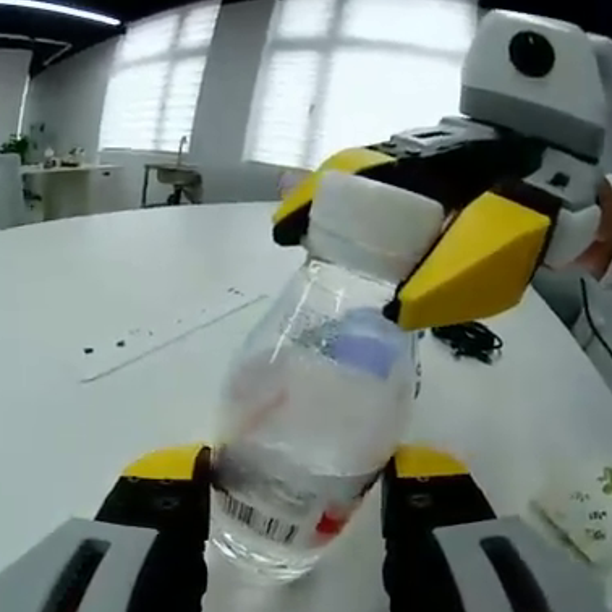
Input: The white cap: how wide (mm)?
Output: 28
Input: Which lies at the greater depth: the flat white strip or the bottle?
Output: flat white strip
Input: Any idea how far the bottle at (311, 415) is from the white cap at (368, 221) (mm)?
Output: 45
